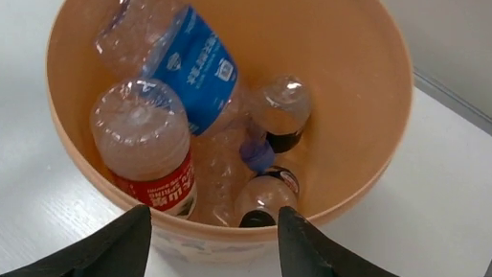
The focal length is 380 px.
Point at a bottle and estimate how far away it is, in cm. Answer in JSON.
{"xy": [139, 120], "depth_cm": 23.5}
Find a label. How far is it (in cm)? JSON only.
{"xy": [196, 65], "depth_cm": 29.2}
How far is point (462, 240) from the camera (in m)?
0.47
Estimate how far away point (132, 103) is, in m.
0.24
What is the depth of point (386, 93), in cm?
27.4
